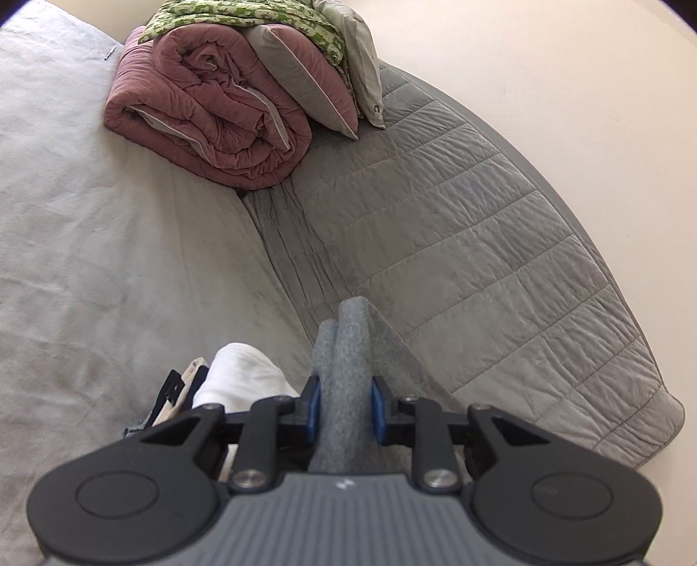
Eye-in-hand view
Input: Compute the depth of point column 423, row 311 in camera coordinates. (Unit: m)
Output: 0.629
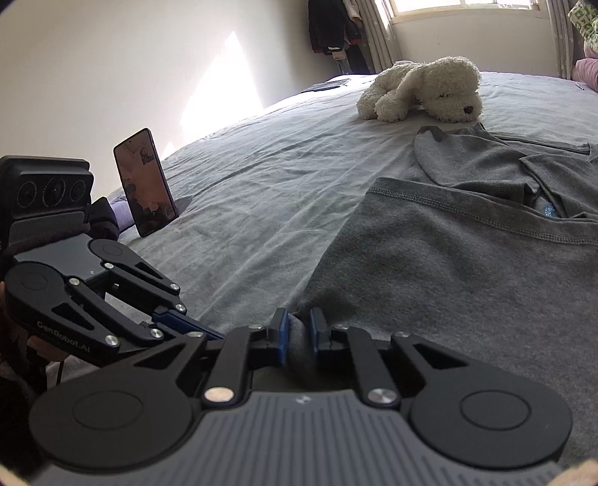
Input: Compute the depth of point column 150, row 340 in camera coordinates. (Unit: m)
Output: 0.124
